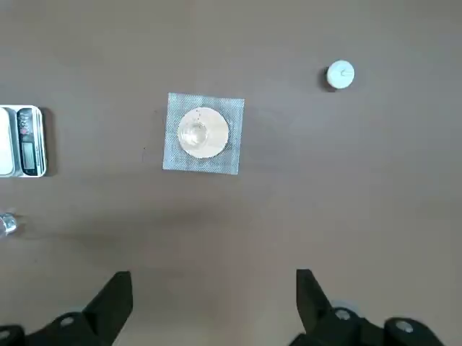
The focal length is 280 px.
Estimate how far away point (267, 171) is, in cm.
59.0
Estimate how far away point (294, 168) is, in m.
0.587
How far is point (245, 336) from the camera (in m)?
0.642
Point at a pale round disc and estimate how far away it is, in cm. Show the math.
Position in the image: (203, 127)
Edge pixels: (177, 132), (228, 132)
Span in pixels = 228 - 177 = 51 px
True span ~ 8.2 cm
Depth = focal length * true span / span in pixels = 280 * 8.2 / 51 = 45.0 cm
